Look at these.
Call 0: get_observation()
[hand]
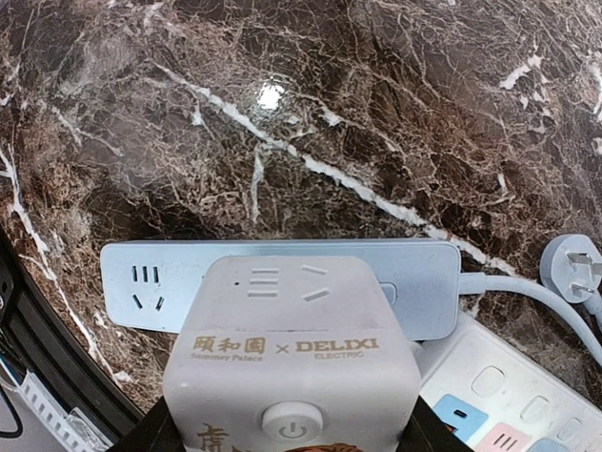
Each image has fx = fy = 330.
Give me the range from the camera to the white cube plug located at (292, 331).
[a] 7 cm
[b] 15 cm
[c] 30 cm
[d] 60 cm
[a] 7 cm
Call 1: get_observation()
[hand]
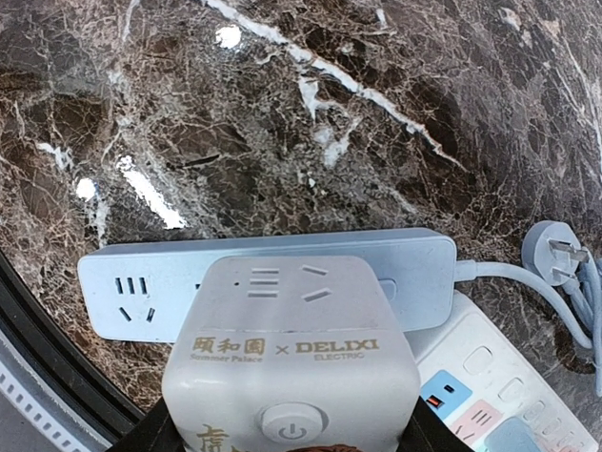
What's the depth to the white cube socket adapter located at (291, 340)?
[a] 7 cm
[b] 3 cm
[a] 7 cm
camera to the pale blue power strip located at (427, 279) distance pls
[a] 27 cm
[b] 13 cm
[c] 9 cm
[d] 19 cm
[b] 13 cm
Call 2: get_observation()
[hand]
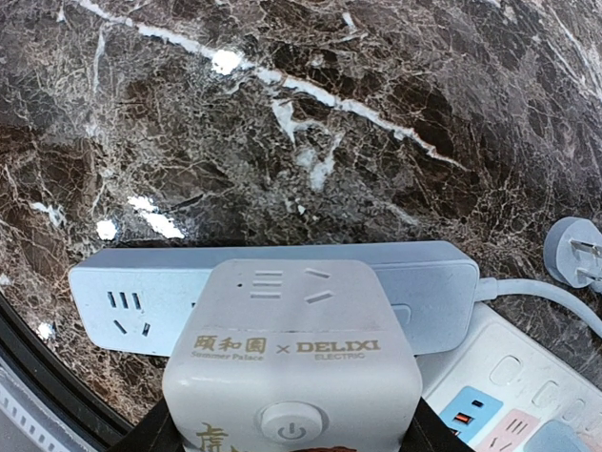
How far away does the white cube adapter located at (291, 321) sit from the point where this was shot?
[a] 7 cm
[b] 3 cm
[a] 7 cm
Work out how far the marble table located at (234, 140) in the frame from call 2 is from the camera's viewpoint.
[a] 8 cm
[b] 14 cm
[b] 14 cm
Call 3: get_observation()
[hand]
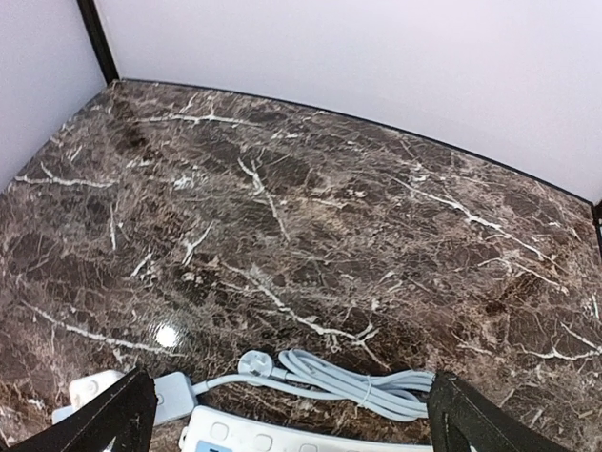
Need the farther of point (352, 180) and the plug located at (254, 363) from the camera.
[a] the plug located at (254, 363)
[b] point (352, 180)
[b] point (352, 180)
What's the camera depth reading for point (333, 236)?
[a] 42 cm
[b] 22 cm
[a] 42 cm
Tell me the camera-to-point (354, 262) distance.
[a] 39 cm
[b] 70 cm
[a] 39 cm
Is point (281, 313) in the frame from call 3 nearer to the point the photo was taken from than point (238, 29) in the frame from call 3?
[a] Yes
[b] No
[a] Yes
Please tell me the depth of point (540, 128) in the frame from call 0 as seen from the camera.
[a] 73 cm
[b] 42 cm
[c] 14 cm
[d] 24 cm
[c] 14 cm
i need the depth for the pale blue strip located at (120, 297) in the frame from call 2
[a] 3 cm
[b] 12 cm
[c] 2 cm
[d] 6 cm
[b] 12 cm
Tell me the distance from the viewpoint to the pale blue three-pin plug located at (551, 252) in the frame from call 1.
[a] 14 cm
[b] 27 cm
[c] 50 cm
[a] 14 cm
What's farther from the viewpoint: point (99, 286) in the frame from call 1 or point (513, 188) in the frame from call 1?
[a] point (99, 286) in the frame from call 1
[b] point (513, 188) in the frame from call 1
[b] point (513, 188) in the frame from call 1
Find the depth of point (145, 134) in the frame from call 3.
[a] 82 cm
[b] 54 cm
[b] 54 cm
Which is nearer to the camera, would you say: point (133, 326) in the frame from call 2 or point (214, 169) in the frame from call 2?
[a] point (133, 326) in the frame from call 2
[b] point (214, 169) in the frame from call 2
[a] point (133, 326) in the frame from call 2
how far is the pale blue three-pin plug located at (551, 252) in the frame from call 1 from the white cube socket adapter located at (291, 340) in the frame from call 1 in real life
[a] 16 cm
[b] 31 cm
[a] 16 cm
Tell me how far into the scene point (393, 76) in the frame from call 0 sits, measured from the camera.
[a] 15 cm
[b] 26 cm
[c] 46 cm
[a] 15 cm
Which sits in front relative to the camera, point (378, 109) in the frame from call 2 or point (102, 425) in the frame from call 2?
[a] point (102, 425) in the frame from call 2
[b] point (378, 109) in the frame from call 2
[b] point (378, 109) in the frame from call 2
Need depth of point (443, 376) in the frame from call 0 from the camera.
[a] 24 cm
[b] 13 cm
[b] 13 cm
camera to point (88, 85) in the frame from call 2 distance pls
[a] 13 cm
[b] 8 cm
[a] 13 cm
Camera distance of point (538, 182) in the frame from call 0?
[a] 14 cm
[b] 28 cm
[a] 14 cm
